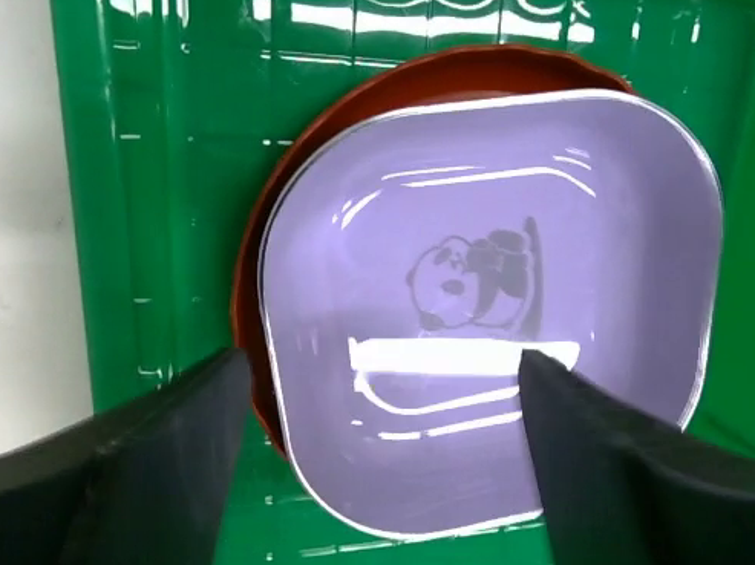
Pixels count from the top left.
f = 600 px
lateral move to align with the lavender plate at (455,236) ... 2.3 centimetres to the right
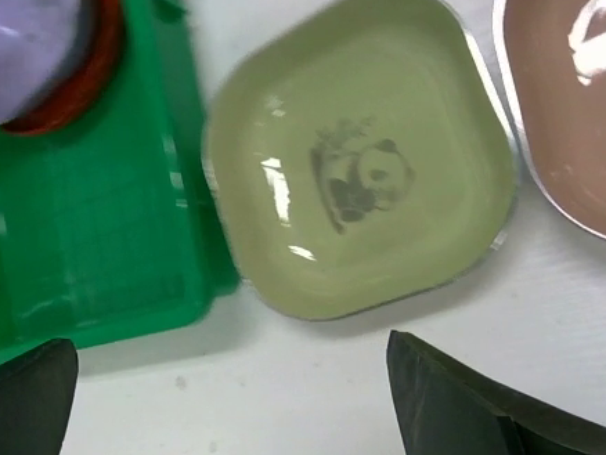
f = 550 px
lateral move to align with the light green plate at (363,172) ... 6.5 centimetres to the right
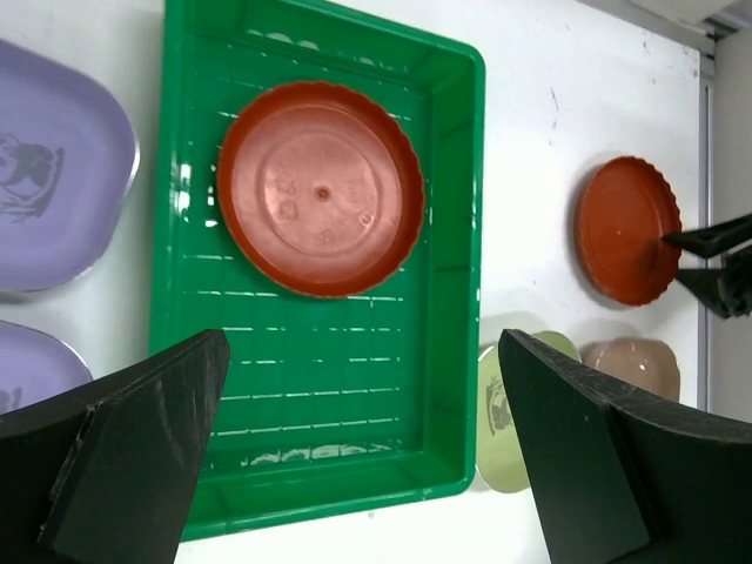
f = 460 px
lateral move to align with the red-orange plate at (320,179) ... 4.2 centimetres to the left
